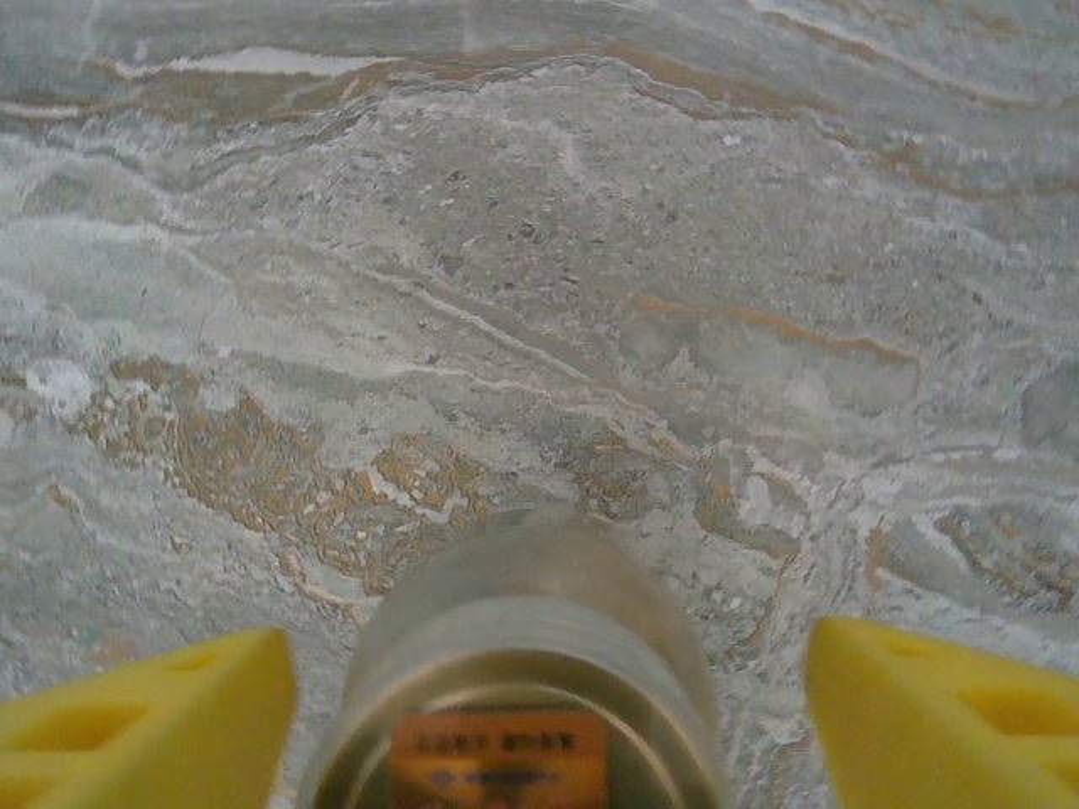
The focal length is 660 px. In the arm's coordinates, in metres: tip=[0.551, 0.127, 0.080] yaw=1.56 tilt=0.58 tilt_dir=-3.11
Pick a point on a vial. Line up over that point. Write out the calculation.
Vial: at (523, 666)
Going straight down, the gripper lands at: (549, 654)
Error right in the image ~ -0.001 m
Error up in the image ~ 0.007 m
Image right, in the arm's axes = (cos(yaw), sin(yaw)) = (cos(1.56), sin(1.56)) = (0.011, 1.000)
Image up, in the arm's axes = (-sin(yaw), cos(yaw)) = (-1.000, 0.011)
Move = error right * image right + error up * image up = -0.001 * (0.011, 1.000) + 0.007 * (-1.000, 0.011) = (-0.007, -0.001) m
Target = tip + move = (0.551, 0.127) + (-0.007, -0.001) = (0.544, 0.126) m
Length of the move = sqrt((-0.007)**2 + (-0.001)**2) = 0.007 m
Already lined up (within 0.02 m)? 0.007 < 0.02, so yes
